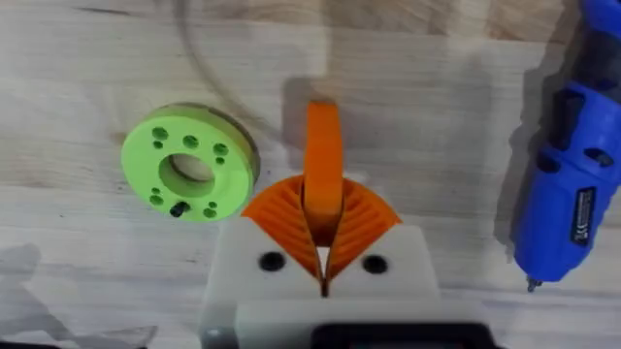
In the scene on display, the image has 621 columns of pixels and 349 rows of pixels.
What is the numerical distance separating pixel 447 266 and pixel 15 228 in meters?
0.378

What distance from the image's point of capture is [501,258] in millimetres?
307

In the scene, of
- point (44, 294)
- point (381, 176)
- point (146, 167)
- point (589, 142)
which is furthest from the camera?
point (44, 294)

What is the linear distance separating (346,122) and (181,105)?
0.109 m

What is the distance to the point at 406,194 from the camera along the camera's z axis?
27.0 cm

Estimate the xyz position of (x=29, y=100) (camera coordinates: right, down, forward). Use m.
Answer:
(-0.189, -0.046, 0.235)

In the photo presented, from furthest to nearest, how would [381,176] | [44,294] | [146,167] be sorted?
[44,294] → [381,176] → [146,167]

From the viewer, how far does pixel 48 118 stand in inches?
9.54

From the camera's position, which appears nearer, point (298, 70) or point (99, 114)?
point (298, 70)

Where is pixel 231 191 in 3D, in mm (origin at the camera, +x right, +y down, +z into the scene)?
(-58, 15, 247)

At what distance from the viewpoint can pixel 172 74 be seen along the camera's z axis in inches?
8.72

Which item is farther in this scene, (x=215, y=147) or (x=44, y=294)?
(x=44, y=294)

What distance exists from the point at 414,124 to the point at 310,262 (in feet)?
0.410

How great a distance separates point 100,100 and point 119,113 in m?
0.014

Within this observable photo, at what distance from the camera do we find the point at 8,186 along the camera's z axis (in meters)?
0.278

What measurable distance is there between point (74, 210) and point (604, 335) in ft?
1.717

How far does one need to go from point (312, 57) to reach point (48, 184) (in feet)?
0.754

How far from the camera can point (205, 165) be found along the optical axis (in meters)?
0.259

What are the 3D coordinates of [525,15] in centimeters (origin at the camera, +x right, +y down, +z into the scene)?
(11.6, -8.6, 19.6)

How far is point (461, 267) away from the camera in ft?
1.034

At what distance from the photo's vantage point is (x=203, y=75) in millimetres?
221

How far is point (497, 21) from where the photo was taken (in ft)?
0.651

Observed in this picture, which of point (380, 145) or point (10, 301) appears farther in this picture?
point (10, 301)
